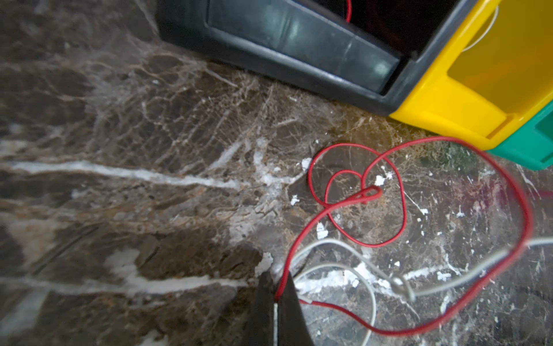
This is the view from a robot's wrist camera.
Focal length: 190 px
(1) Camera distance of the spot at pixel (295, 167)? Round it.
Solution: 0.11 m
(2) Find which of the spot at pixel (486, 282) and the spot at pixel (213, 63) lies farther from the camera.
Solution: The spot at pixel (486, 282)
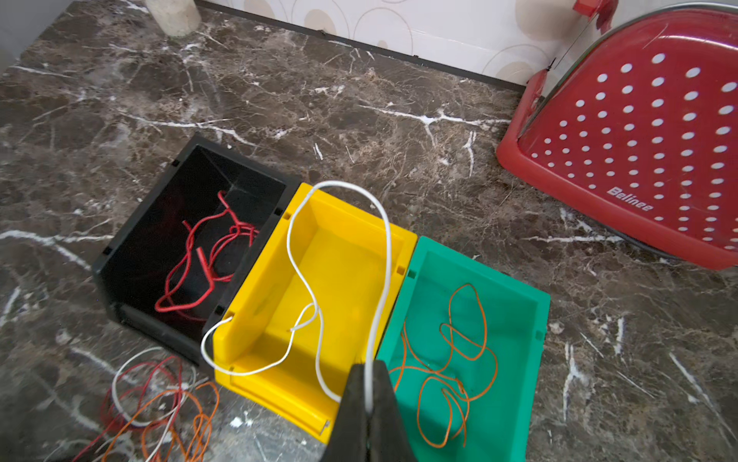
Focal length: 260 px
(3) Camera distance of the spot at pixel (93, 321)? Round it.
Solution: 0.27 m
(4) Find which of the spot at pixel (259, 354) and the spot at pixel (605, 235) lies farther from the camera.
Solution: The spot at pixel (605, 235)
